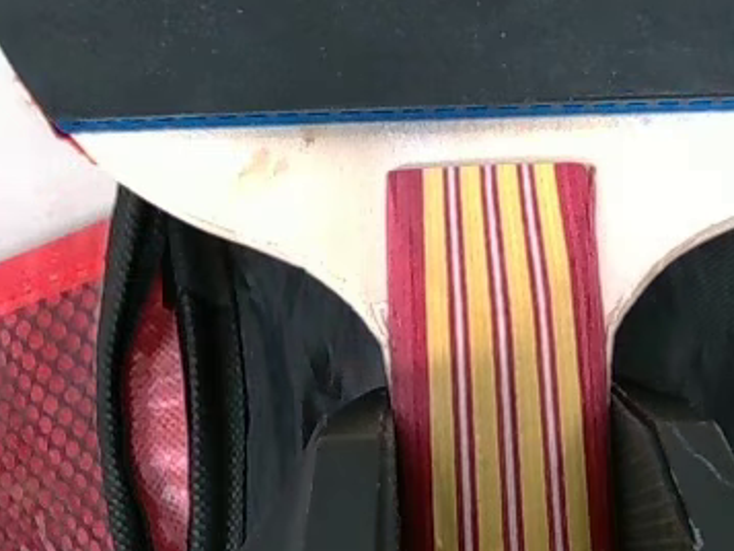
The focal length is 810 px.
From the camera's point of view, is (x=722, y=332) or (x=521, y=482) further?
(x=722, y=332)

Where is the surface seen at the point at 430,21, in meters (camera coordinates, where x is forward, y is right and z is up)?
(0.102, 0.008, 0.031)

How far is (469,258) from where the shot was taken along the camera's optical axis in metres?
0.092

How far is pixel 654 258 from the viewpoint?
0.095 metres

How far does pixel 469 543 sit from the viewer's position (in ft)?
0.268

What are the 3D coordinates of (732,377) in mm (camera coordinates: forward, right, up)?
(114, 53, -15)

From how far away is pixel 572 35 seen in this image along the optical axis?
99 mm

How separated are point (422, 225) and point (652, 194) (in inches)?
1.11

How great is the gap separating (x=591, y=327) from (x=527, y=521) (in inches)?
0.89

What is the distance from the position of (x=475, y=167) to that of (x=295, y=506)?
0.150 feet

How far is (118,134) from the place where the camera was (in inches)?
4.18

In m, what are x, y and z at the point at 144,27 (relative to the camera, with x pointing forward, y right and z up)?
(0.106, -0.028, 0.031)

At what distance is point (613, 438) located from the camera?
0.285 feet

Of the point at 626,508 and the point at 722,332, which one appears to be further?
the point at 722,332

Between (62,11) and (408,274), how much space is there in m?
0.056

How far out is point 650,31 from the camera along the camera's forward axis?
99 millimetres

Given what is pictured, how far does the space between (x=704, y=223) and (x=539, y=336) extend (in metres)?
0.026

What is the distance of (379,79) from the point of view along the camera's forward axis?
0.102 metres

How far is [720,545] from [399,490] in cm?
3.3

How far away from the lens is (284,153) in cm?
10.4
